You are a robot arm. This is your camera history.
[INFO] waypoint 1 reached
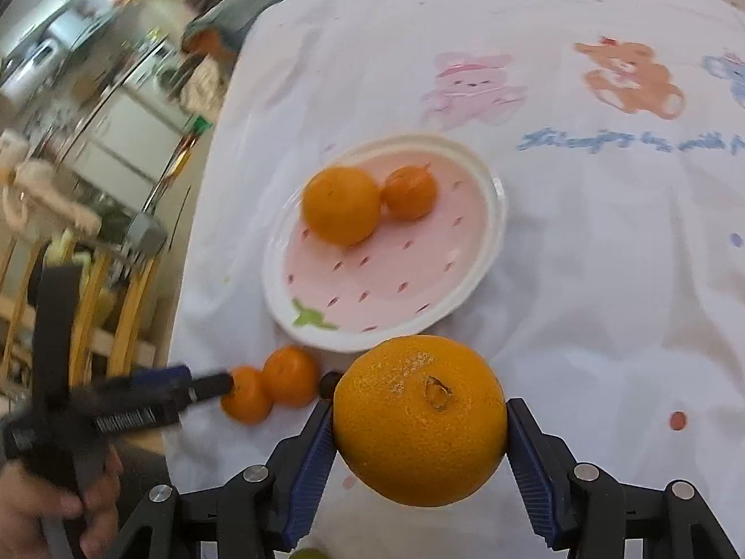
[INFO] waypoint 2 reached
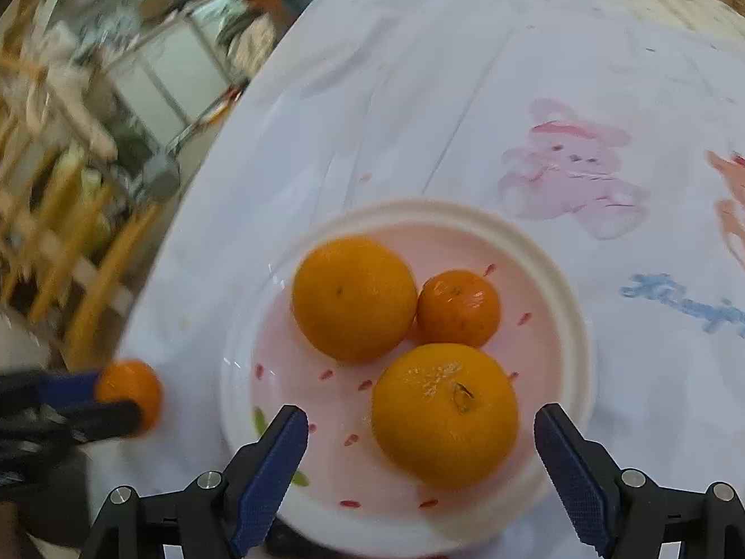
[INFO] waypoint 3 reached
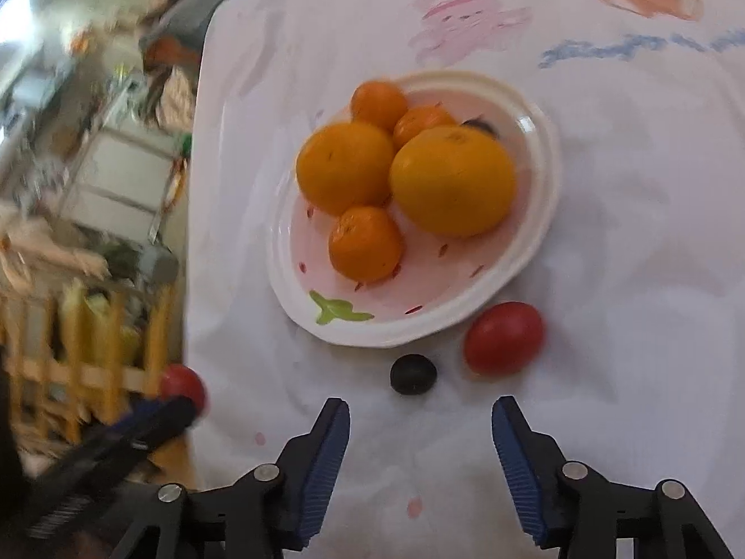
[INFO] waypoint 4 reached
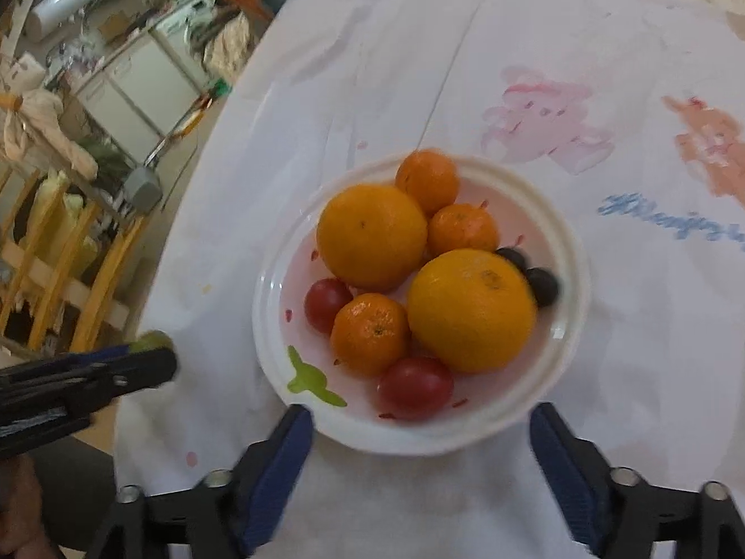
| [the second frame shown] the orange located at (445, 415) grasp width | 6.0 cm |
